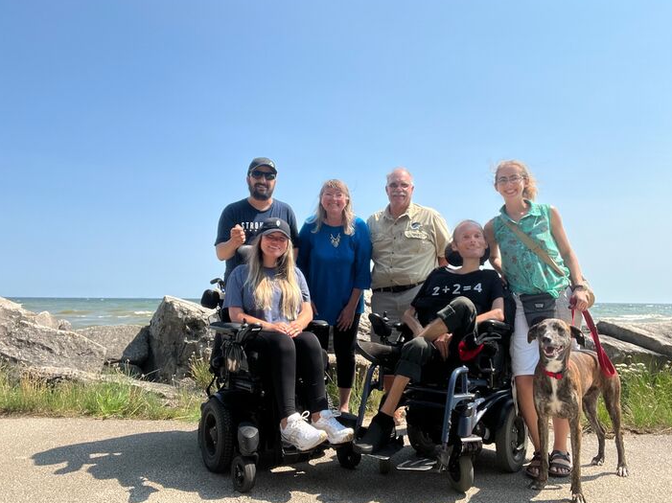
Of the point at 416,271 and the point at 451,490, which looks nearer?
the point at 451,490

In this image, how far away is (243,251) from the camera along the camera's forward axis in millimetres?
4527

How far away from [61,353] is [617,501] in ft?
20.8

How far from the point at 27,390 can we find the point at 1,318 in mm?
3215

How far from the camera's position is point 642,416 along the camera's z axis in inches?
203

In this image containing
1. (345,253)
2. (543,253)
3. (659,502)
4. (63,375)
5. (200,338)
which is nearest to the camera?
(659,502)

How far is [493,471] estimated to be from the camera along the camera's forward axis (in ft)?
12.8

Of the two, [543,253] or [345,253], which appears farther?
[345,253]

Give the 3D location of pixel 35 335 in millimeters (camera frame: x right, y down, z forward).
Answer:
(-3648, 1026, 7222)

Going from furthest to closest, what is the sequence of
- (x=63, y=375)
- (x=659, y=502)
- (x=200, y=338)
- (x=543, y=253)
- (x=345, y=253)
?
(x=200, y=338)
(x=63, y=375)
(x=345, y=253)
(x=543, y=253)
(x=659, y=502)

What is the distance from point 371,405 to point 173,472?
2.30m

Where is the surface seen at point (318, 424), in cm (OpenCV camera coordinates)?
(-11, 108, 365)

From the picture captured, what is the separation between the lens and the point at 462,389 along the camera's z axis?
141 inches

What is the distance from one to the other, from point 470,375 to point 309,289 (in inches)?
65.2

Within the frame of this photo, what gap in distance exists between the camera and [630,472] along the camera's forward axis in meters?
3.83

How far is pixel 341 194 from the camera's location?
490 cm

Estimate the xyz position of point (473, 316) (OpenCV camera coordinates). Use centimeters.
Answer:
(87, 41, 369)

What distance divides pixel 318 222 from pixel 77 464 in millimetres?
2513

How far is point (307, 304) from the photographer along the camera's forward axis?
4269 mm

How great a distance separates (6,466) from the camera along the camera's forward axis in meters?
3.96

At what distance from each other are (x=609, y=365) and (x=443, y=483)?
53.9 inches

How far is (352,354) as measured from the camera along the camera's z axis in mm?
5037
